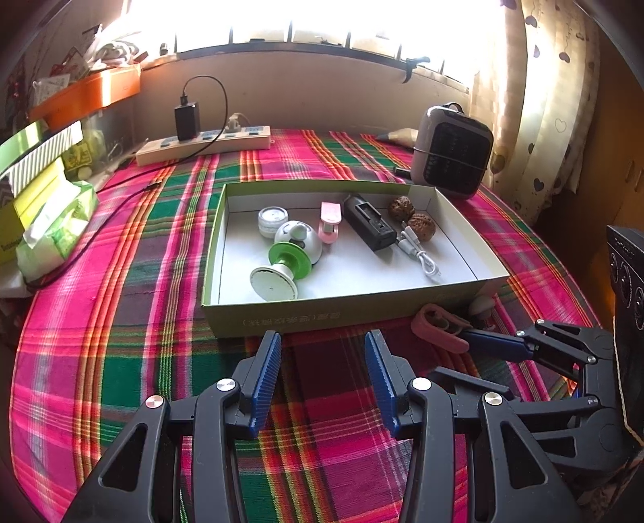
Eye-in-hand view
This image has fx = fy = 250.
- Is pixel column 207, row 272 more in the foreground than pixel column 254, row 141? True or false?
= true
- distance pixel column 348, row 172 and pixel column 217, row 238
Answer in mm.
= 233
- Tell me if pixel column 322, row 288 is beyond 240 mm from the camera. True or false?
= false
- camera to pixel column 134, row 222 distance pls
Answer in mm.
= 218
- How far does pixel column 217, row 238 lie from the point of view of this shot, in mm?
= 179
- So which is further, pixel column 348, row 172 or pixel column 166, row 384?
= pixel column 348, row 172
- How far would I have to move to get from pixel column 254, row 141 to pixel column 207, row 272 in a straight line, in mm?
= 319
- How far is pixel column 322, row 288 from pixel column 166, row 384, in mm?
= 131
